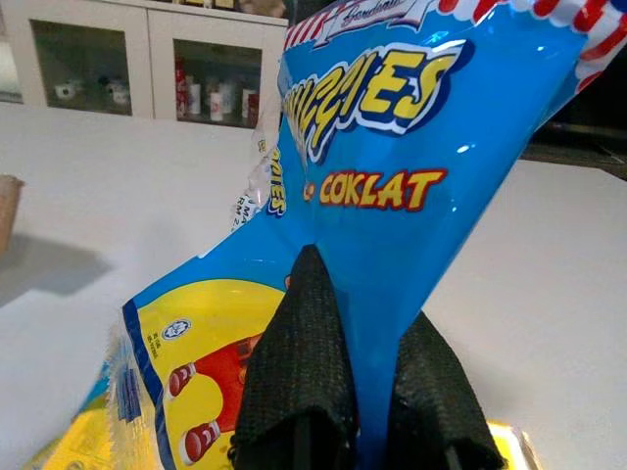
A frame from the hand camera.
camera distance: the spot at [327, 268] less than the spot at [186, 346]? True or false?
Answer:
True.
Can you tell how far the spot at [302, 257] is from the camera?
Answer:
The spot at [302, 257] sits about 9.7 cm away.
Where along the depth axis is the spot at [234, 341], counting from the camera?
Answer:
Close to 10.7 cm.
Let me know the depth of the spot at [425, 21].
Answer:
Roughly 8.2 cm from the viewpoint.
